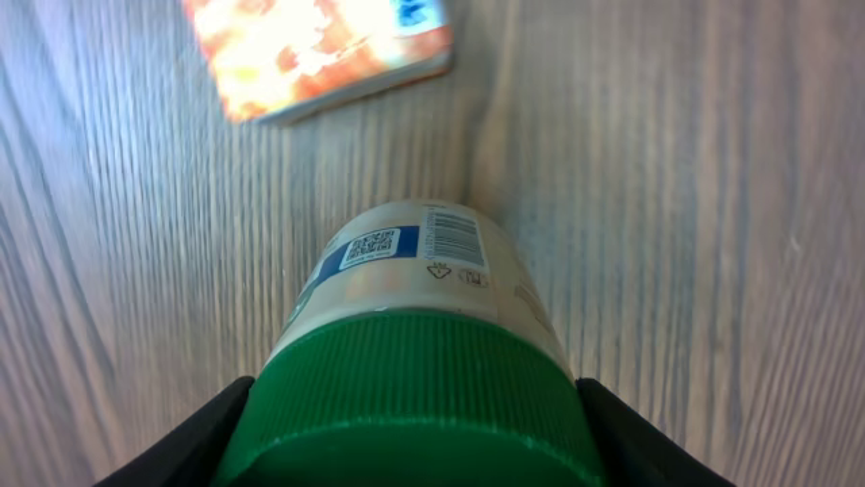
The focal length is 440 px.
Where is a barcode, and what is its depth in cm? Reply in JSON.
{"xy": [452, 242], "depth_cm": 9.9}
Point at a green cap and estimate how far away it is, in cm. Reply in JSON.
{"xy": [410, 398], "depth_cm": 5.8}
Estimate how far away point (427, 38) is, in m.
0.134
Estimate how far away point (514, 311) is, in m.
0.081
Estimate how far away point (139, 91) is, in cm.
16.6
